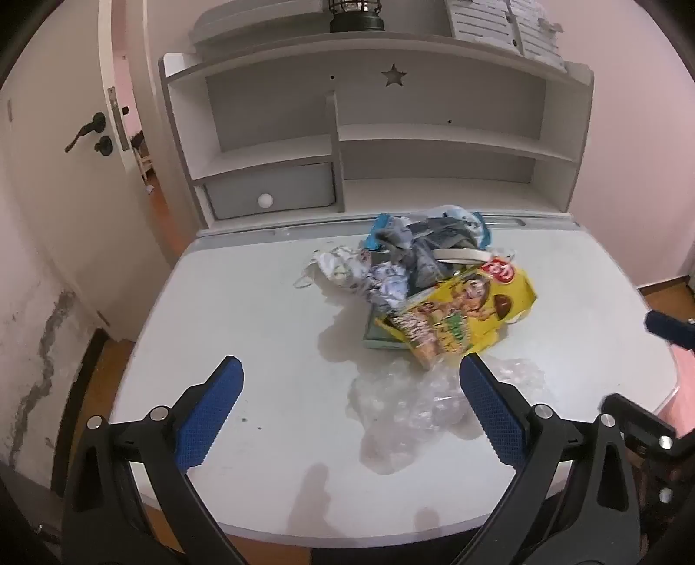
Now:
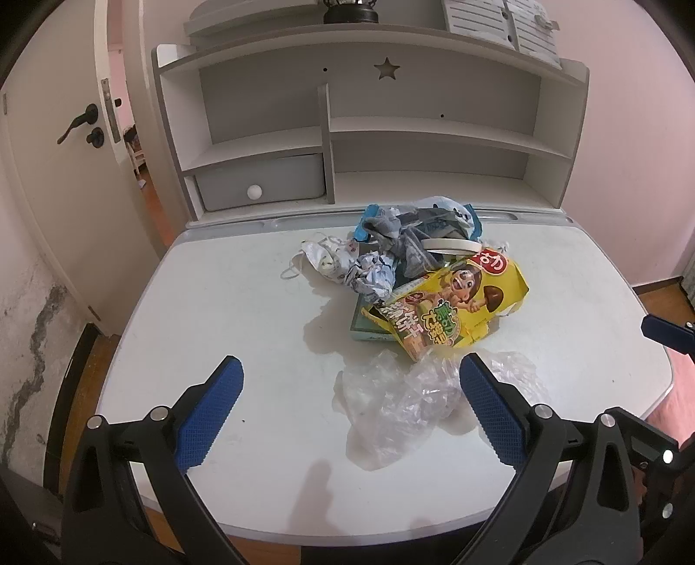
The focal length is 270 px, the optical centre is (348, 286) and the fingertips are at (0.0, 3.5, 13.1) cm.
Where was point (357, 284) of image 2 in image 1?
[371, 295]
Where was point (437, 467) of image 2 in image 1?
[447, 470]
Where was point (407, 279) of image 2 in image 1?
[418, 289]
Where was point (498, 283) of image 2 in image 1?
[507, 292]
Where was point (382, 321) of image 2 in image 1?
[395, 330]
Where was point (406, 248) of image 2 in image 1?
[417, 258]
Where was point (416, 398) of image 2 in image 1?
[428, 405]
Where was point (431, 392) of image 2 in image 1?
[443, 399]
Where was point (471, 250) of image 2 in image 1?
[480, 259]
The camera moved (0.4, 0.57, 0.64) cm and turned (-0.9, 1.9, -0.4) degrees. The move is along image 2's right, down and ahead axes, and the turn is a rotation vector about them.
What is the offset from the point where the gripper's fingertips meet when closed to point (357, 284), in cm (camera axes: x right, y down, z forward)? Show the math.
Same point in image 1: (371, 295)
Lens distortion: small
Corrected for the turn = (371, 295) rotated by (0.9, -1.9, 0.4) degrees = (362, 291)
Shift in y = 291 - 284 = 7 px, too small to triangulate
Depth by eye ≈ 22.5 cm
Right of the camera = (x - centre x) · depth / focal length = (357 - 348) · 22.5 / 270 = 0.8 cm
Down from the camera = (y - centre y) · depth / focal length = (284 - 286) · 22.5 / 270 = -0.2 cm
From the fingertips = (right, down, depth) - fingertips = (0.8, -0.2, 22.5) - (0.0, 3.5, 13.1) = (0.8, -3.7, 9.4) cm
Between the fingers? no
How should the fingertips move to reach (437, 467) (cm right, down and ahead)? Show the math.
Same point in image 1: (447, 470)
Lens distortion: too large to triangulate
Depth by eye ≈ 16.8 cm
Right of the camera ≈ 7.0 cm
Down from the camera ≈ 14.2 cm
From the fingertips = (right, down, depth) - fingertips = (7.0, 14.2, 16.8) - (0.0, 3.5, 13.1) = (7.0, 10.7, 3.7) cm
Between the fingers? no
